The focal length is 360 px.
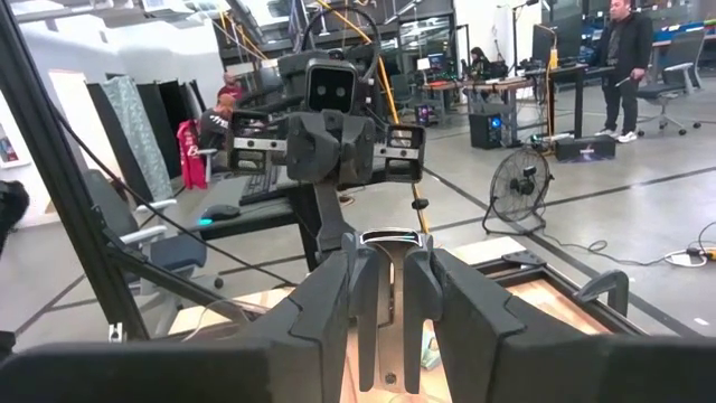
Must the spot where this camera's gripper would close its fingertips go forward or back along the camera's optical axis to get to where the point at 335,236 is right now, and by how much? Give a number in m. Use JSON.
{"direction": "forward", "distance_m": 0.485}

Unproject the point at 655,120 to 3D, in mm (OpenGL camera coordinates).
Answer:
(3718, 1034, -4440)

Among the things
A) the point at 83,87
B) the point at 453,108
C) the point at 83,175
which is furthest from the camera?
the point at 453,108

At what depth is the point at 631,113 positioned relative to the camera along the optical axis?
12.796ft

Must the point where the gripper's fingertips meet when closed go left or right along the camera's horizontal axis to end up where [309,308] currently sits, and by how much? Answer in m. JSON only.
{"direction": "left", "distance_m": 0.019}

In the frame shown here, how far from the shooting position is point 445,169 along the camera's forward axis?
4.406 metres

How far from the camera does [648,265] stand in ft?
6.775

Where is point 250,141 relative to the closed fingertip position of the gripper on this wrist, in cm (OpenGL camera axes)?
(-10.6, 7.5, -22.0)

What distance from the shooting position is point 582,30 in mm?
4078

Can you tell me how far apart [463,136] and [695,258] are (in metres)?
4.117

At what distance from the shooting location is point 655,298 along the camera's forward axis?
5.956 ft

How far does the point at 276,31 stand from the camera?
482.5 centimetres

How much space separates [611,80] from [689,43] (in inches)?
45.30

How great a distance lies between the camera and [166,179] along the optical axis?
4.636 meters

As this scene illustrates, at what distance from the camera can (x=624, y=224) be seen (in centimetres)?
253.6

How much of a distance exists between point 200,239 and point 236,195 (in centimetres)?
25.0

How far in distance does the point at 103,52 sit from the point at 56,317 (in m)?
3.879

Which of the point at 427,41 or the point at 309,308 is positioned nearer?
the point at 309,308

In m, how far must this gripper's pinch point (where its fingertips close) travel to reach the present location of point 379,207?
3.498

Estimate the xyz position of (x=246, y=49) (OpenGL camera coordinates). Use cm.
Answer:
(-144.5, 206.1, -482.8)

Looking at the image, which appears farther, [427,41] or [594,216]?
[427,41]

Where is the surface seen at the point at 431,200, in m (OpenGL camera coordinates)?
(0.748, 0.029, -3.545)

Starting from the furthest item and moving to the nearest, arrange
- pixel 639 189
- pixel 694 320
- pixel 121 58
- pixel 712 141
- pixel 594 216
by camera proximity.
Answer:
pixel 121 58 → pixel 712 141 → pixel 639 189 → pixel 594 216 → pixel 694 320

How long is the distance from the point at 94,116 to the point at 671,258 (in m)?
5.771

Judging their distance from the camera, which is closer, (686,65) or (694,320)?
(694,320)

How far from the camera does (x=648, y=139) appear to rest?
4.235m

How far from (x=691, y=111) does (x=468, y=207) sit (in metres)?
3.878
